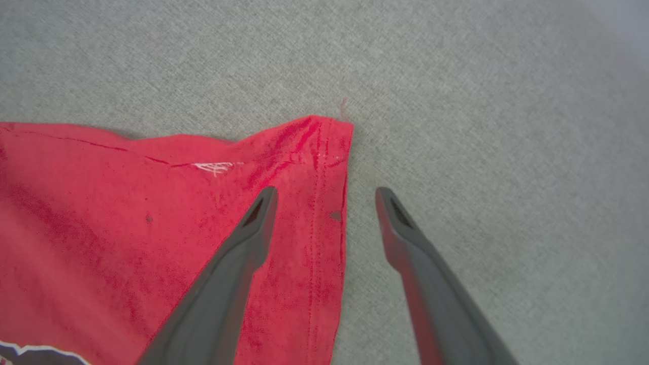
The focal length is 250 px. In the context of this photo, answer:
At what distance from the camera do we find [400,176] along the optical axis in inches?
6.00

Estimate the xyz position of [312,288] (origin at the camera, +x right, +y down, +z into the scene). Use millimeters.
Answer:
(-7, 64, 151)

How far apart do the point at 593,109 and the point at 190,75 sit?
272 millimetres

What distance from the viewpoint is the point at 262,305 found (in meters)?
0.153

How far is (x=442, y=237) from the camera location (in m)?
0.157

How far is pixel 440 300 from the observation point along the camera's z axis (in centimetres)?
6.2

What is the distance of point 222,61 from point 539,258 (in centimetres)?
24.1

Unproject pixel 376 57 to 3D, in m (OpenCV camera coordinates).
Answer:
(0.031, -0.076, 0.148)

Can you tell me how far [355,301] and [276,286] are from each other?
5.1 centimetres

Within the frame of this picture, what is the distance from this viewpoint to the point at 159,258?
0.147 m

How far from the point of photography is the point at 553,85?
163 millimetres

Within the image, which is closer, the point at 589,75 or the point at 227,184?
the point at 227,184

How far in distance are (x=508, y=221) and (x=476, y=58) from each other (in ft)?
0.355

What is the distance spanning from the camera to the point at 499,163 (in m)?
0.158

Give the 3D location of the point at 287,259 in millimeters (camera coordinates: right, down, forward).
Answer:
(-23, 46, 150)

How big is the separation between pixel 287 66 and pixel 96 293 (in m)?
0.177

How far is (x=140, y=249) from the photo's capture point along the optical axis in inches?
5.74

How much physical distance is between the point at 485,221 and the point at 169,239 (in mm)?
198

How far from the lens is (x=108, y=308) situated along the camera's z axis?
0.469 feet

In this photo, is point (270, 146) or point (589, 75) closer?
point (270, 146)
